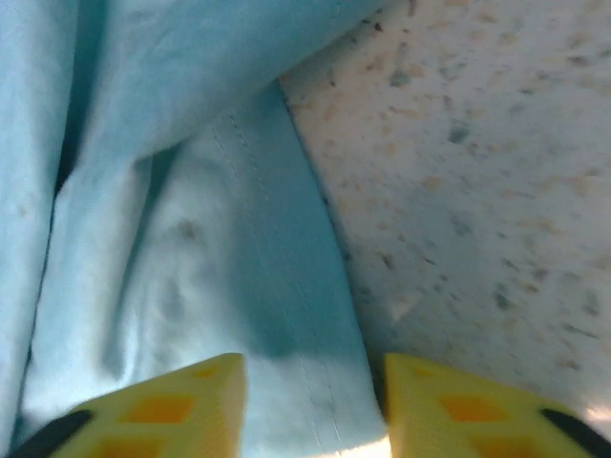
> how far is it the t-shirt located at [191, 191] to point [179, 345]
I get 4.5 cm.
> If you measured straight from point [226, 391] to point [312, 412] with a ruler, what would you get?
About 3.1 cm.
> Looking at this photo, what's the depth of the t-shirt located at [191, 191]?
About 9.7 cm.
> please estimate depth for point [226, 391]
I'd say 7.5 cm.
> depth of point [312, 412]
Its depth is about 9.6 cm.
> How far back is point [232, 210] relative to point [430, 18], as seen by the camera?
Around 2.0 cm, I think.
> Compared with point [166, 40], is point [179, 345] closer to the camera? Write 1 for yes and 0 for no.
0
